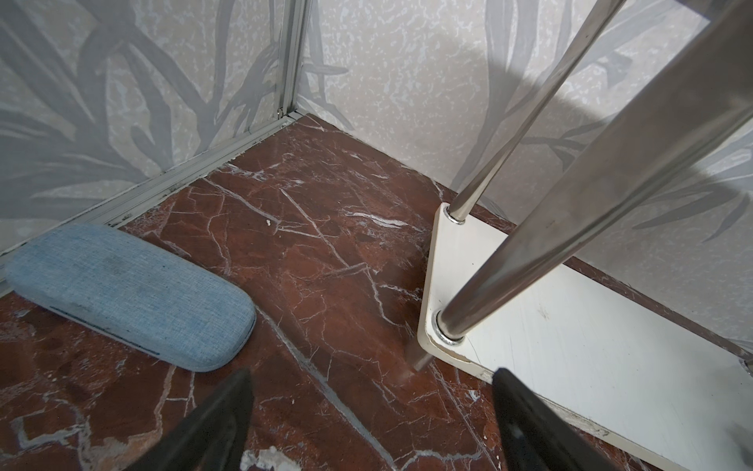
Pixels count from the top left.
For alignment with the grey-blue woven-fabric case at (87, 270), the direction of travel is left.
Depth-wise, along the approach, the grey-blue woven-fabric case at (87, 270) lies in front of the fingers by 0.09 m.
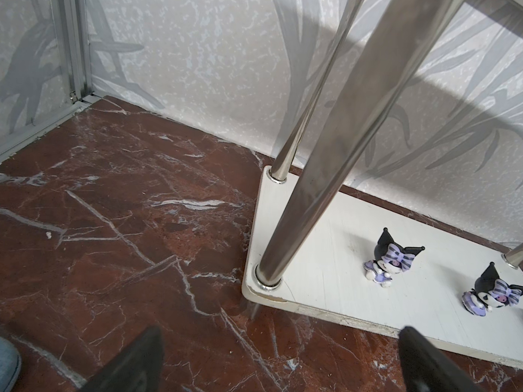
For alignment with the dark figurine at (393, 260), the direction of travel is right.
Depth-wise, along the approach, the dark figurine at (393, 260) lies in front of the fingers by 0.15 m.
